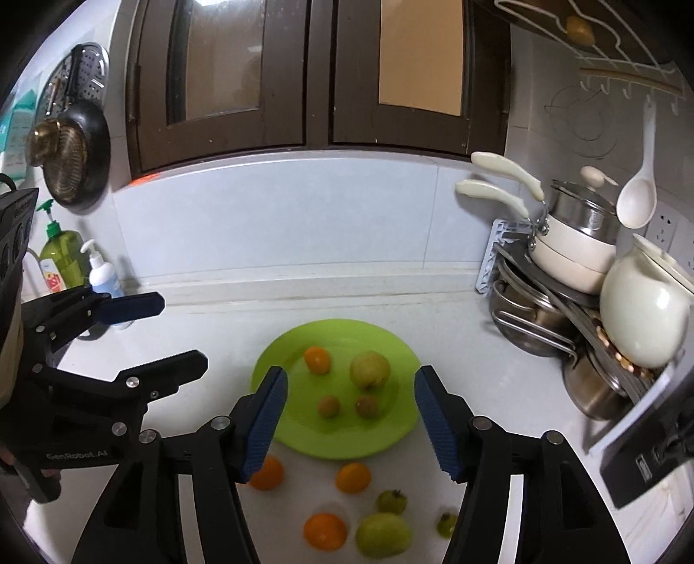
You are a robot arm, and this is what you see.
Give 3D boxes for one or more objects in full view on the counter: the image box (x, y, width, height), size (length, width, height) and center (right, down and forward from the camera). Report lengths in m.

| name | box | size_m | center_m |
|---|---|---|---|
| small green fruit | [318, 395, 22, 24] | [0.025, 0.019, 0.026] | [-0.021, 0.149, 0.284] |
| small green fruit | [350, 351, 41, 39] | [0.046, 0.034, 0.049] | [0.027, 0.118, 0.313] |

